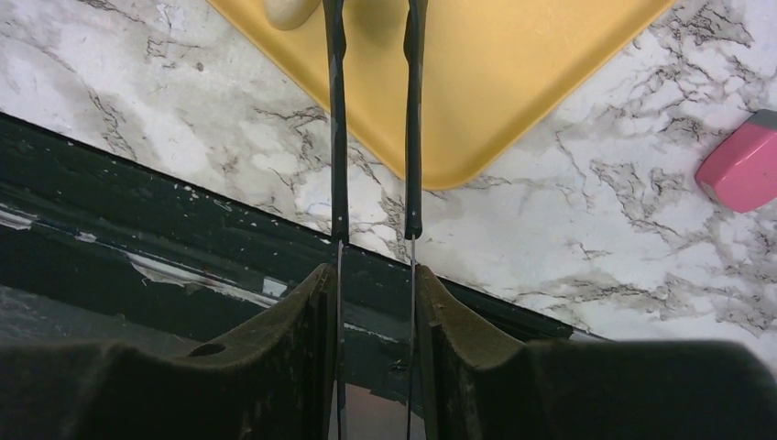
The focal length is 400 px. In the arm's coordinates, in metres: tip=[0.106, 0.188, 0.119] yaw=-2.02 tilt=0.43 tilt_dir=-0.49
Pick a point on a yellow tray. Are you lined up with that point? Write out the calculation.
Yellow tray: pixel (513, 50)
Going straight down, the gripper lands at: (379, 177)
Gap right in the image ≈ 0.074 m
Gap up in the image ≈ 0.072 m
Image right, in the arm's axes = (cos(yaw), sin(yaw)) = (cos(-2.02), sin(-2.02)) = (-0.434, -0.901)
Image up, in the arm's axes = (-sin(yaw), cos(yaw)) = (0.901, -0.434)
Move = gap right × image right + gap up × image up = 0.074 × (-0.434, -0.901) + 0.072 × (0.901, -0.434) = (0.033, -0.098) m
New position = tip + move = (0.106, 0.188) + (0.033, -0.098) = (0.139, 0.090) m
Length of the move = √(0.033² + (-0.098)²) = 0.103 m
Lined up (within 0.02 m)? 0.103 ≥ 0.02, so no
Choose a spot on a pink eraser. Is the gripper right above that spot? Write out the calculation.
Pink eraser: pixel (738, 171)
Going straight down, the gripper lands at: (379, 177)
Gap right in the image ≈ 0.211 m
Gap up in the image ≈ 0.007 m
Image right, in the arm's axes = (cos(yaw), sin(yaw)) = (cos(-2.02), sin(-2.02)) = (-0.434, -0.901)
Image up, in the arm's axes = (-sin(yaw), cos(yaw)) = (0.901, -0.434)
Move = gap right × image right + gap up × image up = 0.211 × (-0.434, -0.901) + 0.007 × (0.901, -0.434) = (-0.085, -0.193) m
New position = tip + move = (0.106, 0.188) + (-0.085, -0.193) = (0.021, -0.005) m
Length of the move = √((-0.085)² + (-0.193)²) = 0.211 m
Lined up (within 0.02 m)? 0.211 ≥ 0.02, so no
